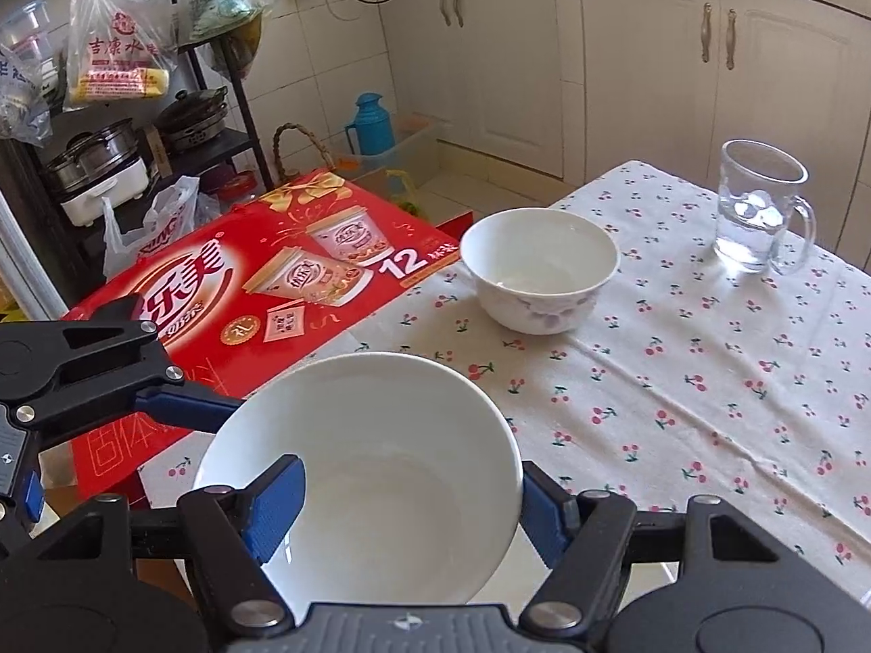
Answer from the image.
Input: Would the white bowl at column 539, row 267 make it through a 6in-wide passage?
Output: yes
